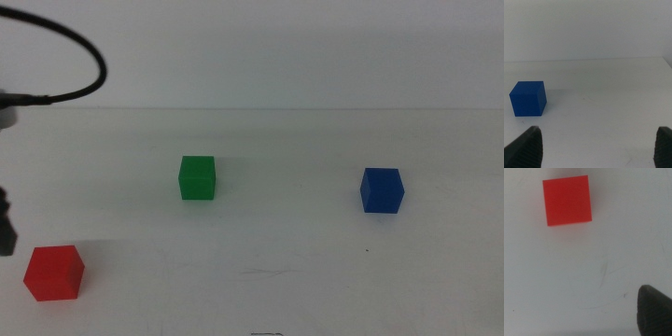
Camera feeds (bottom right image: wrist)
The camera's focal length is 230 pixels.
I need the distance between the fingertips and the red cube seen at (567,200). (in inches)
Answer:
5.8
